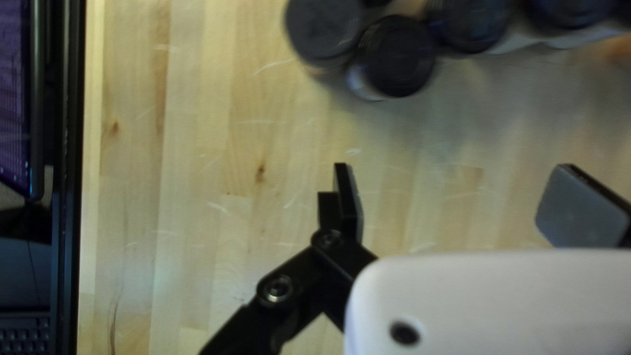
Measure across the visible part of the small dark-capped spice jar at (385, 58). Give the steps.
Real size ≈ 4.2 cm
Edges: (358, 46), (429, 77)
Size in pixels = √((429 − 358)² + (77 − 46)²) = 77 px
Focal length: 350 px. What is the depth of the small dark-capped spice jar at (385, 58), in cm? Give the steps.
Distance from the camera = focal length × real size ÷ size in pixels = 350 × 4.2 ÷ 77 = 19.1 cm
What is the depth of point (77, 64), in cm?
29.7
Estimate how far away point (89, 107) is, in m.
0.303
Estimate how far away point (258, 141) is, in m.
0.305
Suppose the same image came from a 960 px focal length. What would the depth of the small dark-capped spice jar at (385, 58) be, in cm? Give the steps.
Distance from the camera = focal length × real size ÷ size in pixels = 960 × 4.2 ÷ 77 = 52.4 cm
